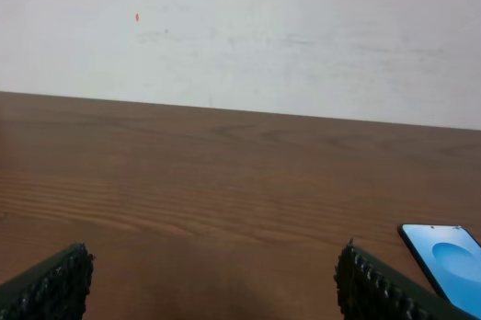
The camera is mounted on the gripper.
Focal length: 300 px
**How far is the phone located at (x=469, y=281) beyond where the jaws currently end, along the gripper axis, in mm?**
The phone located at (x=469, y=281): 129 millimetres.

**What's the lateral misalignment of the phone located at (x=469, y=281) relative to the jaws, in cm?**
24.0 centimetres to the right, approximately.

